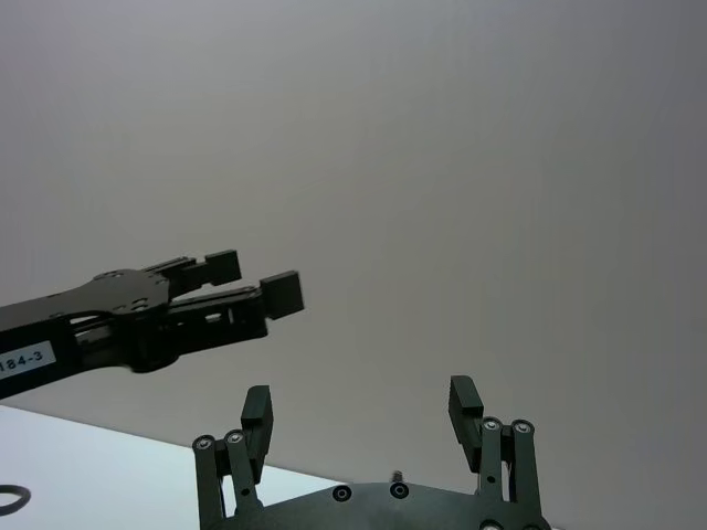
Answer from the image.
What's the z-distance of the spot at x=581, y=317 from the camera, in mm? A rough figure will do.
361 millimeters

Let me check the distance from the spot at x=434, y=346 to the spot at x=375, y=367. Measure in mm. A rough figure will do.
66 millimeters

Where along the depth axis is the spot at x=434, y=346, counting from the camera, in mm? A rough figure will do.
412 millimeters

Would you say the spot at x=690, y=391 sits under 500 millimeters away from the camera? Write 1 for yes and 0 for no.
1

I want the one farther from the camera, the spot at x=212, y=328 or the spot at x=56, y=435.
The spot at x=56, y=435

What's the spatial distance between the spot at x=581, y=317 and the spot at x=358, y=159, in mm? A rough figure will do.
241 millimeters

Guess how far the spot at x=375, y=367 is from the lens. Measure in mm. A rough figure will do.
437 millimeters

In this picture, how far from the camera is the spot at x=358, y=159, in mm? A rough figure will do.
415 millimeters

